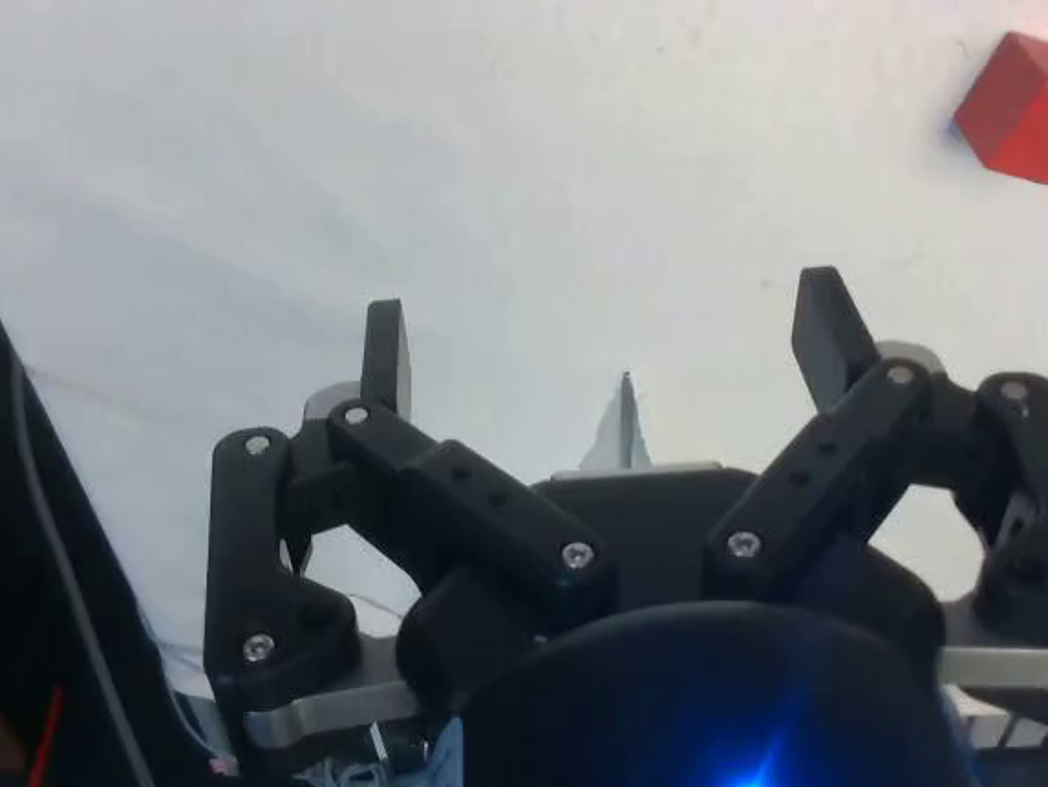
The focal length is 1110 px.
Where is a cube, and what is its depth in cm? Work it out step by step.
Location: (1014, 112)
Edge pixels: (1000, 39), (1000, 172)
Apparent size = 172 − 39 = 133 px
Actual size ≈ 6.7 cm
Distance from the camera = focal length × actual size ÷ apparent size = 1110 × 6.7 ÷ 133 = 55.9 cm
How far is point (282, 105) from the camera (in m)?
0.572
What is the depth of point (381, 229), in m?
0.627
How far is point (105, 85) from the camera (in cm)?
56.4
